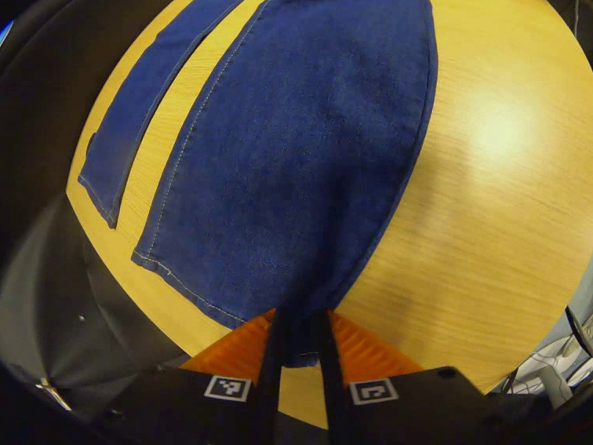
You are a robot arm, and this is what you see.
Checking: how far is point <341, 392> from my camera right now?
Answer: approx. 6.6 centimetres
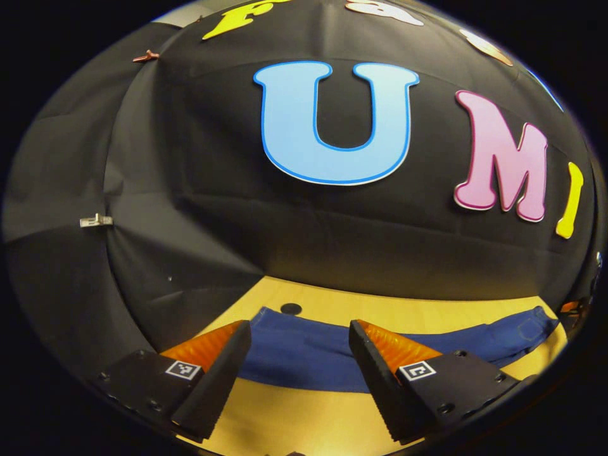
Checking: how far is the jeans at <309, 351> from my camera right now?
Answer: approx. 33.3 centimetres
